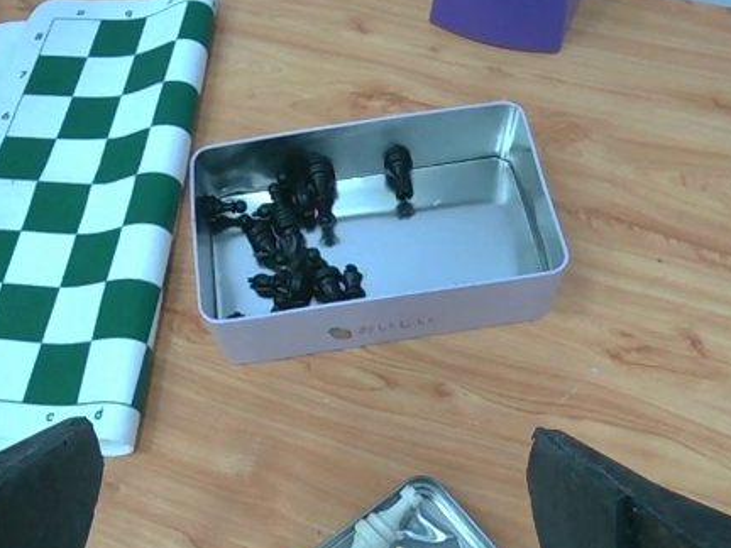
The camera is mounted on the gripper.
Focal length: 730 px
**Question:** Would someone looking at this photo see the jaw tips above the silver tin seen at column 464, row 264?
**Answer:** No.

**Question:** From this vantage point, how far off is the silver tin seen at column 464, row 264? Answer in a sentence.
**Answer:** Relative to the camera, the silver tin seen at column 464, row 264 sits at a depth of 0.426 m.

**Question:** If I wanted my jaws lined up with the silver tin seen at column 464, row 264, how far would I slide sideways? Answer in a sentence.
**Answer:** The horizontal offset in the image from the tool tip to the silver tin seen at column 464, row 264 is 0.078 m right.

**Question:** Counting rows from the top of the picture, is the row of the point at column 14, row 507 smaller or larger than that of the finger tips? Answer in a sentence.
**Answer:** The row number is larger for the point at column 14, row 507.

